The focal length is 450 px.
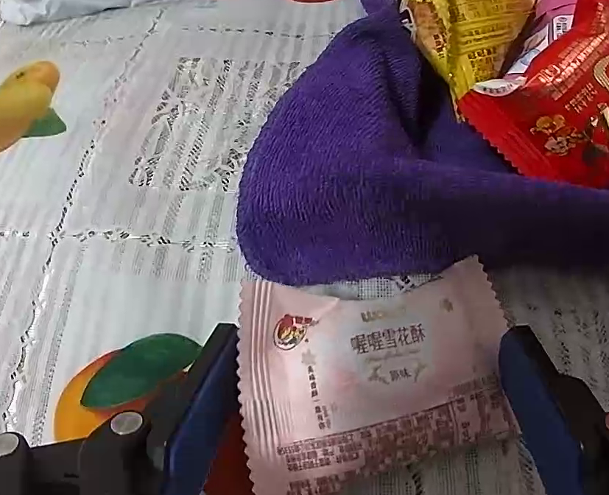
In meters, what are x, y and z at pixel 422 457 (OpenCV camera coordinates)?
(0.027, 0.052, 0.100)

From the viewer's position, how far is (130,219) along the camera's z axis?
150mm

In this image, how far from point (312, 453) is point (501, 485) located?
0.170 ft

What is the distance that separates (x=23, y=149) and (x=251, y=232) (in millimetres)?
127

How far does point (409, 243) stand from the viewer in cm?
11.7

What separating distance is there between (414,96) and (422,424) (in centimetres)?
10.3

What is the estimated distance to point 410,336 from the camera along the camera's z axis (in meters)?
0.107

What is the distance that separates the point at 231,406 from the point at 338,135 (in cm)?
7.4

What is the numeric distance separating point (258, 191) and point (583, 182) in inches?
3.77

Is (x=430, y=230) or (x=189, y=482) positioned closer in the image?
(x=189, y=482)

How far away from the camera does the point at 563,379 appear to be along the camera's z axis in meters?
0.081

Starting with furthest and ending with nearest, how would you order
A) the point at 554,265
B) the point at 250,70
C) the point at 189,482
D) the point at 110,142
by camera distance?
1. the point at 250,70
2. the point at 110,142
3. the point at 554,265
4. the point at 189,482

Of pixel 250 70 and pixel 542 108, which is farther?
pixel 250 70

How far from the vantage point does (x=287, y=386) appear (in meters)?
0.104

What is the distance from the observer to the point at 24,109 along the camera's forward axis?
0.188m

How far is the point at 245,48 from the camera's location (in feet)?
0.657

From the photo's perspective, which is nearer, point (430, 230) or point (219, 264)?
point (430, 230)

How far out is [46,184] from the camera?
0.161m

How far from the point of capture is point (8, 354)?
0.410 ft

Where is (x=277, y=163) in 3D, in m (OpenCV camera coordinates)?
(-0.007, -0.022, 0.122)

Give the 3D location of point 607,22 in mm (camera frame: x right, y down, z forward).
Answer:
(84, -64, 95)

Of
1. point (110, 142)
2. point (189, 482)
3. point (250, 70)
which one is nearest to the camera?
point (189, 482)

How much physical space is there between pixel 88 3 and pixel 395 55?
0.211 meters
